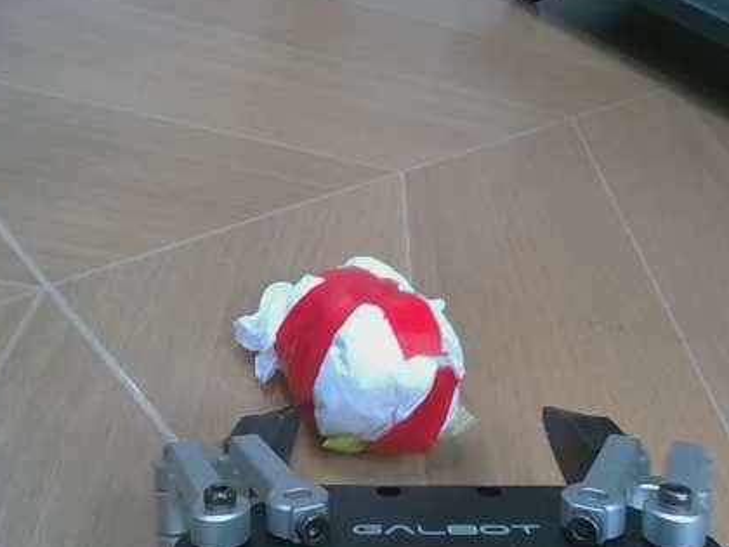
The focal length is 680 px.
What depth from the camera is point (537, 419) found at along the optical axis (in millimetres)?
263

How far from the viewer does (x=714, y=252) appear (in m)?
0.404

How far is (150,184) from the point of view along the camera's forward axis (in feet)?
1.047

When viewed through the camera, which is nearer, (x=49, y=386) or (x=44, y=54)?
(x=49, y=386)

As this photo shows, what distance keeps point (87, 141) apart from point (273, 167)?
0.296 ft

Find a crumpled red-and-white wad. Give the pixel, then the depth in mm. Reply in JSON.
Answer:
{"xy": [365, 356], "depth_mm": 211}

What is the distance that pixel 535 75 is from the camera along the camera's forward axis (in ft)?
1.872

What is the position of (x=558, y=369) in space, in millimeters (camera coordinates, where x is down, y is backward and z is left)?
(41, -288, -83)

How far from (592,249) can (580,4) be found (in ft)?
1.794

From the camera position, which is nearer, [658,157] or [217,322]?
[217,322]

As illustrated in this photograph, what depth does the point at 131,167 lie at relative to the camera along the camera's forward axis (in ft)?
1.067

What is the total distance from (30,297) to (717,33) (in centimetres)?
57.7

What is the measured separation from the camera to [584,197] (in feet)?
1.375

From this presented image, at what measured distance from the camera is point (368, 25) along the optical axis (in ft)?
1.848

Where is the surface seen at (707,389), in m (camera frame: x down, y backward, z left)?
(0.053, -0.302, -0.155)

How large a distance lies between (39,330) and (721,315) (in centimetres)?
32.3

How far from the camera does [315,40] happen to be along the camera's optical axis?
506 millimetres

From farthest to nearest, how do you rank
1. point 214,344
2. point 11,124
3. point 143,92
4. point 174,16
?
point 174,16, point 143,92, point 11,124, point 214,344
